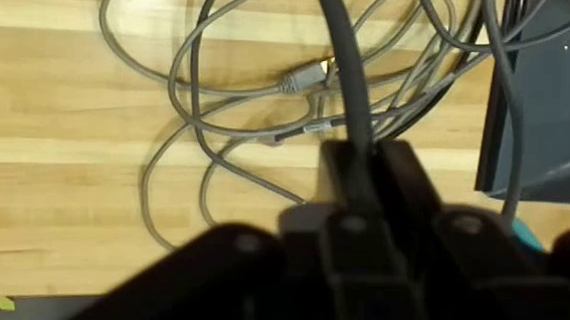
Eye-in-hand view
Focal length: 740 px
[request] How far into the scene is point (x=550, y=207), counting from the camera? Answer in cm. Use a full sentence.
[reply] The range from the camera to point (x=550, y=207) is 77 cm.
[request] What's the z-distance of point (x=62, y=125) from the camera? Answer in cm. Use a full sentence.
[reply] The camera is separated from point (x=62, y=125) by 57 cm.
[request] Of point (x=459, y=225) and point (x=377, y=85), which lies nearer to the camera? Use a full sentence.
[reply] Between point (x=459, y=225) and point (x=377, y=85), the one more in the foreground is point (x=459, y=225).
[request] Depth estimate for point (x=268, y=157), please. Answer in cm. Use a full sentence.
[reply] The distance from the camera to point (x=268, y=157) comes out to 64 cm.
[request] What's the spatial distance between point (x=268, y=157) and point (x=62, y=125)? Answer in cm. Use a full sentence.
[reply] Measured in 3D, the distance from point (x=268, y=157) to point (x=62, y=125) is 18 cm.
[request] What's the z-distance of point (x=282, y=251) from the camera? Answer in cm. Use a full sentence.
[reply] The depth of point (x=282, y=251) is 12 cm.
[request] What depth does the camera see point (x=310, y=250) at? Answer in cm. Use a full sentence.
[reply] The distance between the lens and point (x=310, y=250) is 13 cm.
